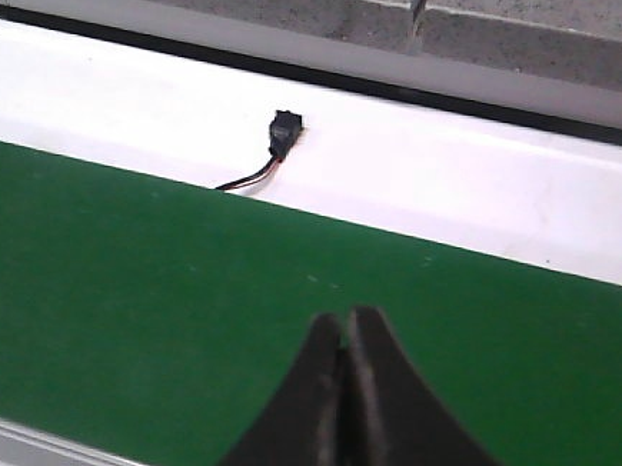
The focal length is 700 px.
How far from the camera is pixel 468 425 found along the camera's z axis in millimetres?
316

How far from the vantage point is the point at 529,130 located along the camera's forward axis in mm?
519

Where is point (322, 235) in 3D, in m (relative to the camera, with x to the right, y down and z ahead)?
(0.006, 0.001, 0.379)

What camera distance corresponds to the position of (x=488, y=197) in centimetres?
48.0

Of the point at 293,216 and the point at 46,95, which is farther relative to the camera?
the point at 46,95

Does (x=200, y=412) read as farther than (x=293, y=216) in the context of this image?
No

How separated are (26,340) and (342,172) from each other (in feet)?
0.776

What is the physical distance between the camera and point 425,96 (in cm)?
54.6

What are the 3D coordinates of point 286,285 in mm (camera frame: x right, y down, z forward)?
(-12, 26, 362)

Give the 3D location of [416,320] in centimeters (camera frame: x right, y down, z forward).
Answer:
(5.2, 4.3, 34.6)

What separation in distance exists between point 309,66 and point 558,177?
211 millimetres

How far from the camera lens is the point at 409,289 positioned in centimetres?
35.7

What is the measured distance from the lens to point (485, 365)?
33.2 cm

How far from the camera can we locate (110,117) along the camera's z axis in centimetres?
54.0

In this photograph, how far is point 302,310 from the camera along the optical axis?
352 mm

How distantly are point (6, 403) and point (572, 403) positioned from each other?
25.4cm

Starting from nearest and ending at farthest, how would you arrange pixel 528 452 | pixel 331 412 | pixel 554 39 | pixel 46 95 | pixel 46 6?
pixel 331 412 → pixel 528 452 → pixel 554 39 → pixel 46 95 → pixel 46 6

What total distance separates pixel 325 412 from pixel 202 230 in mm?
306

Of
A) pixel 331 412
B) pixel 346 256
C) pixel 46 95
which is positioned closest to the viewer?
pixel 331 412

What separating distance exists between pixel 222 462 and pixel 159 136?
0.472 meters

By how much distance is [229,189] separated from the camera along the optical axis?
48.7cm

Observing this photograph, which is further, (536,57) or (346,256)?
(536,57)

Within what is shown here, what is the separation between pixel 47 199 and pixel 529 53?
12.43 inches
